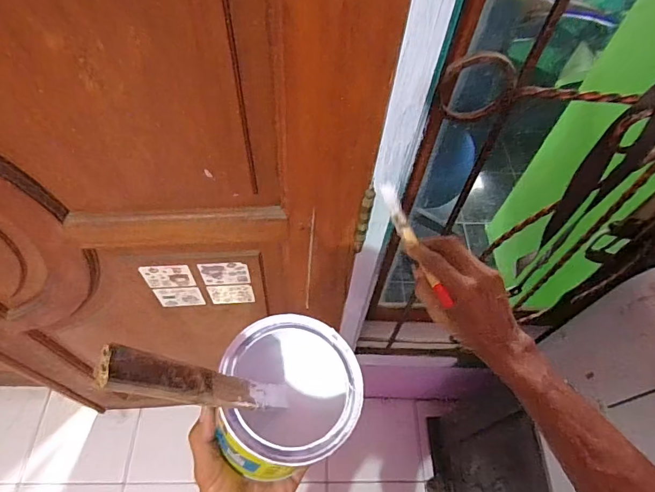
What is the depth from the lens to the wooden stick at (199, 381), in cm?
27.4
